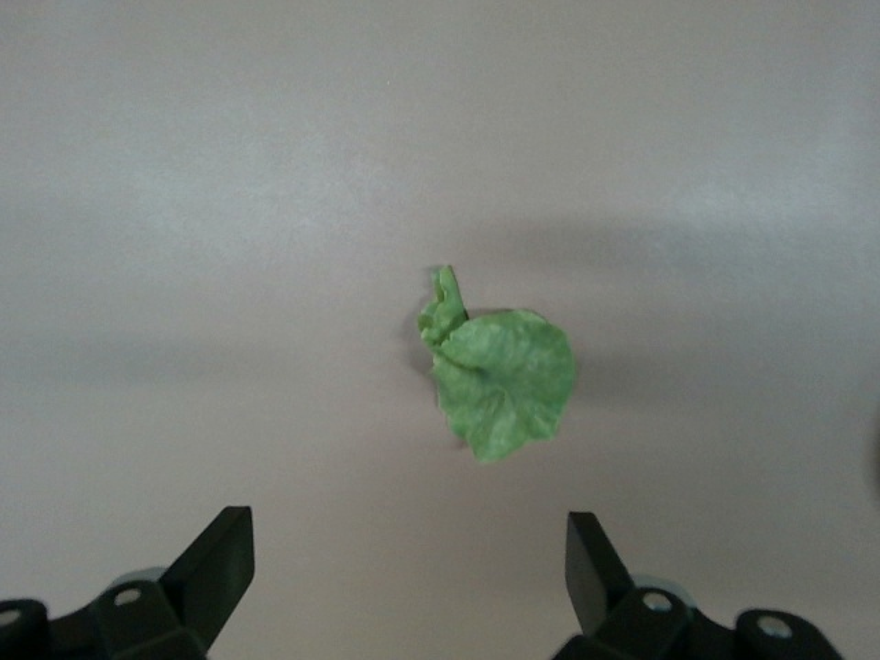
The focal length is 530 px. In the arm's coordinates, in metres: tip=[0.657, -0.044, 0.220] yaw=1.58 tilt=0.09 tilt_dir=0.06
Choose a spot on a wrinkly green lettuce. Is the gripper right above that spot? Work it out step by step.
Wrinkly green lettuce: pixel (502, 371)
Spot straight below the gripper: (428, 367)
Gap right in the image: about 0.051 m
Gap up in the image: about 0.000 m
Image right, in the arm's axes = (cos(yaw), sin(yaw)) = (cos(1.58), sin(1.58)) = (-0.009, 1.000)
Image up, in the arm's axes = (-sin(yaw), cos(yaw)) = (-1.000, -0.009)
Move = gap right * image right + gap up * image up = 0.051 * (-0.009, 1.000) + 0.000 * (-1.000, -0.009) = (0.000, 0.051) m
Target = tip + move = (0.657, -0.044) + (0.000, 0.051) = (0.657, 0.007) m
Length of the move = sqrt(0.000^2 + 0.051^2) = 0.051 m
Lined up (within 0.02 m)? 0.051 >= 0.02, so no
